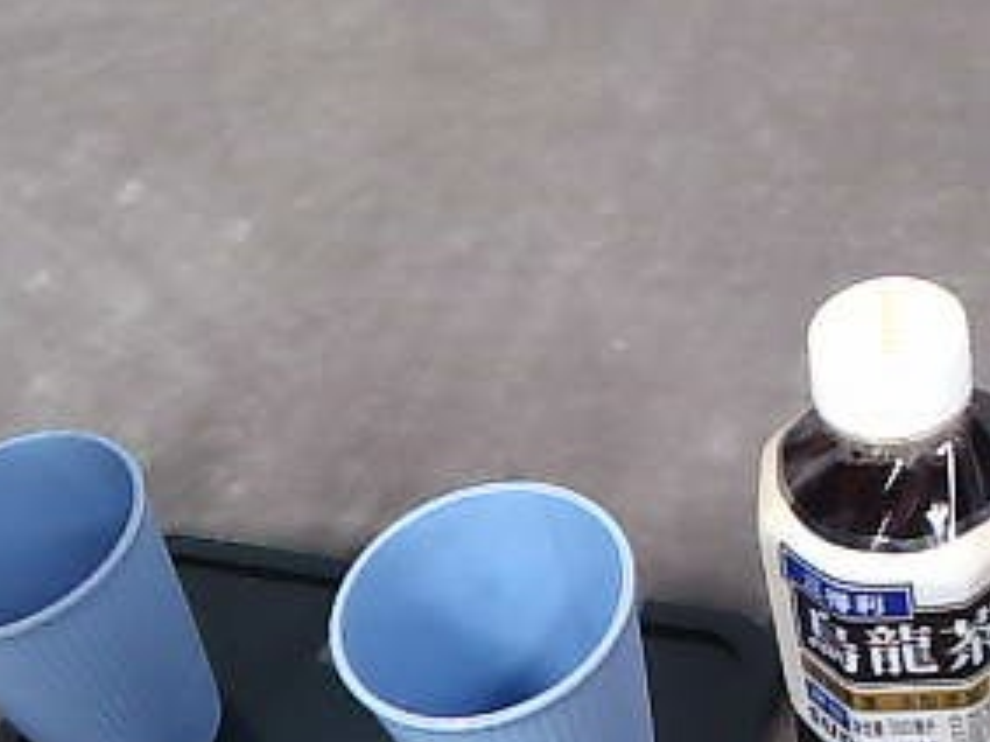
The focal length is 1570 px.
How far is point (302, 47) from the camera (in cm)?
83.1
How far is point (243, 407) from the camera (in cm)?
65.6
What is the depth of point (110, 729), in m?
0.499
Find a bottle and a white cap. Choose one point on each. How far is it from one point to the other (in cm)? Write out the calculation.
Bottle: at (904, 495), depth ≈ 31.5 cm
White cap: at (890, 341), depth ≈ 30.3 cm
Difference across the image ≈ 3.0 cm
Depth difference = 31.5 - 30.3 = 1.2 cm
Total distance = sqrt(difference across the image^2 + depth difference^2) = sqrt(3.0^2 + 1.2^2) = 3.2 cm
